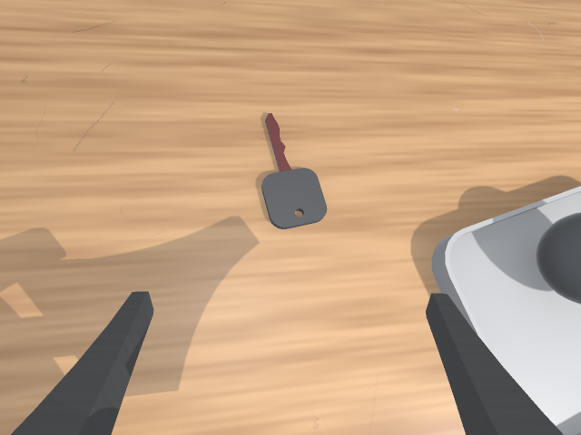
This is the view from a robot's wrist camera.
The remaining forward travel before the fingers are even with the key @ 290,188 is 7.1 cm.
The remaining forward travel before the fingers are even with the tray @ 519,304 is 4.2 cm.
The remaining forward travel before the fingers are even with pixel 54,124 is 8.3 cm.
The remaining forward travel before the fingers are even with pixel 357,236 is 6.0 cm.
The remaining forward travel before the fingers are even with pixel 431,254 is 5.8 cm.
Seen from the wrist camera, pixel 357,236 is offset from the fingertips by 3.0 cm to the right.
